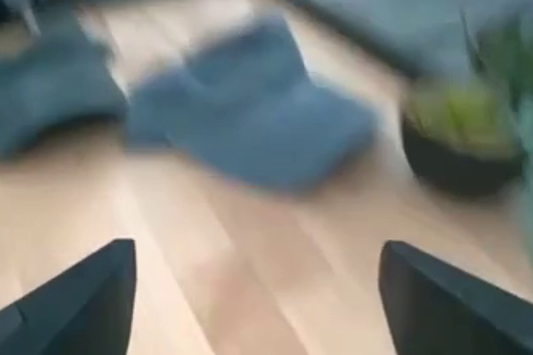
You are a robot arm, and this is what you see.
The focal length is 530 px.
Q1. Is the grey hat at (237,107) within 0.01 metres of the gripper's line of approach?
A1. nope

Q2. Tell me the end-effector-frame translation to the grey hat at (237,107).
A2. 0.007 metres right; 0.034 metres down; 0.318 metres forward

